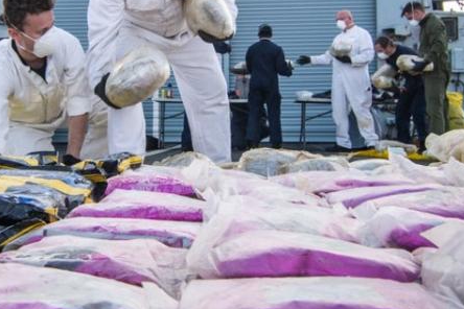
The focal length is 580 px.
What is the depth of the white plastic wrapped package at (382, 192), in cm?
180.4
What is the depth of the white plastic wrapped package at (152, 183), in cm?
202.5
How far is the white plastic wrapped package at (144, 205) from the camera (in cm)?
163.2
